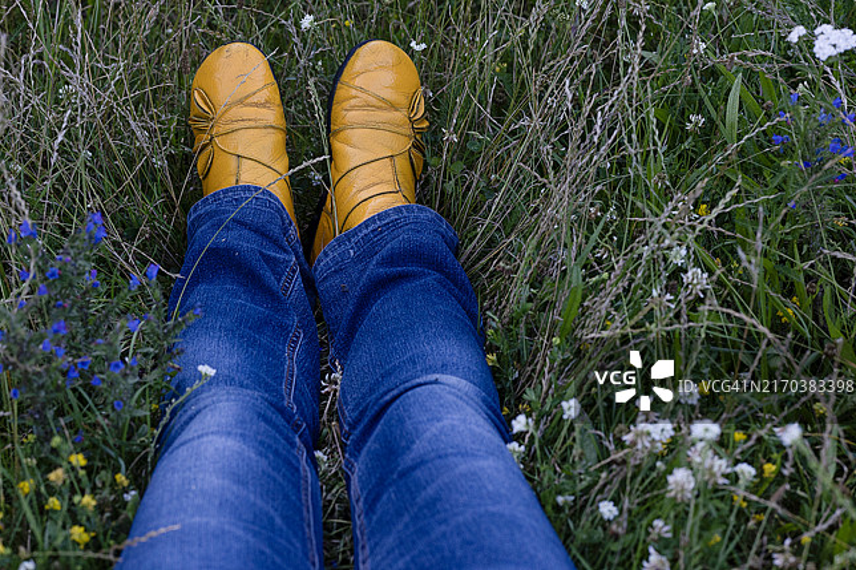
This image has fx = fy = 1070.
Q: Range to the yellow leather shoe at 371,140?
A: 1088 mm
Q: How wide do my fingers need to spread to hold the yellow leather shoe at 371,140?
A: 95 mm
